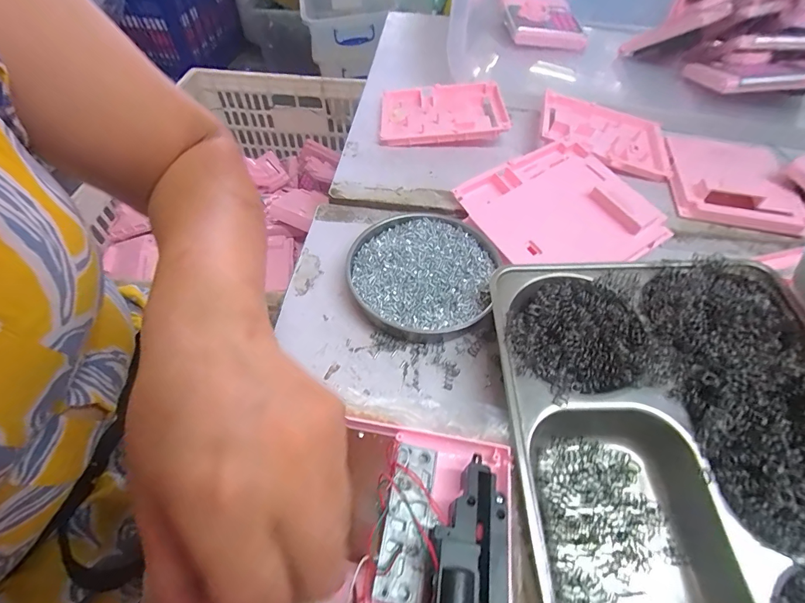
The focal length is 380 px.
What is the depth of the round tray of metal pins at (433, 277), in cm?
35.1
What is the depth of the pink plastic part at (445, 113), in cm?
50.7
